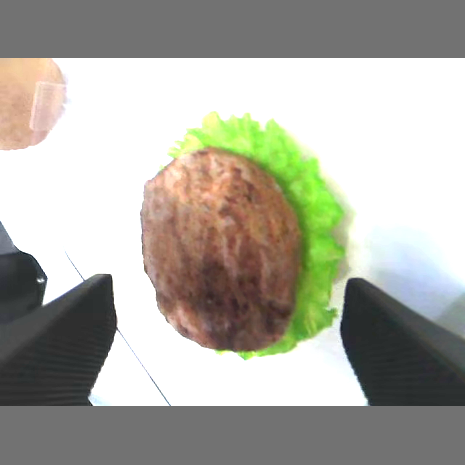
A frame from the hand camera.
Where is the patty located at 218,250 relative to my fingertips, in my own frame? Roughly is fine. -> 0.01 m to the left, then 0.01 m up, then 0.02 m forward.
